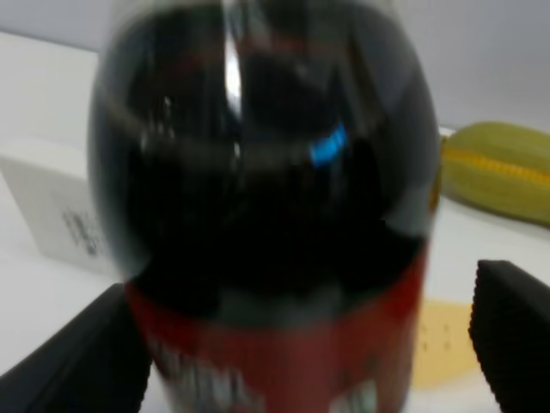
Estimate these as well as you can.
> Could you estimate how far the surface at 465,189 is from the camera?
Options: 31cm | 22cm
31cm
> What distance is the surface at 450,255 from the camera at?
Options: 30cm | 63cm
30cm
> How far do you reckon the surface at 450,255 is from the surface at 504,66?
Options: 13cm | 48cm | 21cm | 31cm
13cm
> Measure how far the surface at 514,239 and the surface at 451,80 are from each other.
Options: 12cm | 7cm | 4cm | 2cm
12cm
